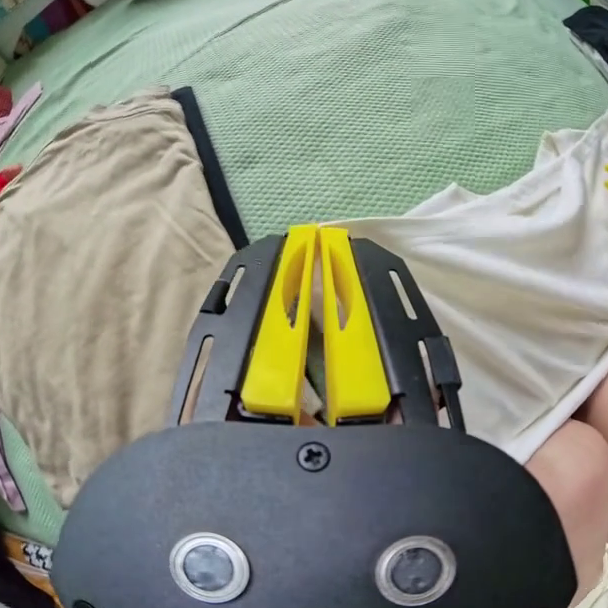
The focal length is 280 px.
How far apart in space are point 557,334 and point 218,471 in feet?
1.060

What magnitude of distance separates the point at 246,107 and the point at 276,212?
170 millimetres

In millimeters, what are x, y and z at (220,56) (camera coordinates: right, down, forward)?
(-151, -403, 335)

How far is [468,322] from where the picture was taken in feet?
0.771

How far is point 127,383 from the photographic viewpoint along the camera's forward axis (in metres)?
0.203

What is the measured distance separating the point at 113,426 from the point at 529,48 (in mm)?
791

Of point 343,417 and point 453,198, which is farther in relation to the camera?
point 453,198

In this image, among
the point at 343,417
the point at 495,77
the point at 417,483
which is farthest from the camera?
the point at 495,77

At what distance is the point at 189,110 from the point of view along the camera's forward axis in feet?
0.920

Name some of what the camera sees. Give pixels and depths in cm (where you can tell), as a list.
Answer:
- white short sleeve (535, 266)
- tan garment (95, 277): 20.8 cm

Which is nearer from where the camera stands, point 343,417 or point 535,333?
point 343,417

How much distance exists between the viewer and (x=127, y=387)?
20.3 centimetres

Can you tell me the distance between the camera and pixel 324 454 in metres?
0.056

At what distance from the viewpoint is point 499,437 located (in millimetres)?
231

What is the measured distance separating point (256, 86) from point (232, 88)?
3.9 cm

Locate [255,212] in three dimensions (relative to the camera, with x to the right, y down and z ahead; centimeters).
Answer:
(-5.2, -9.5, 28.2)

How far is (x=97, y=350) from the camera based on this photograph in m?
0.200

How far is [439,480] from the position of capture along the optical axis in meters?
0.050
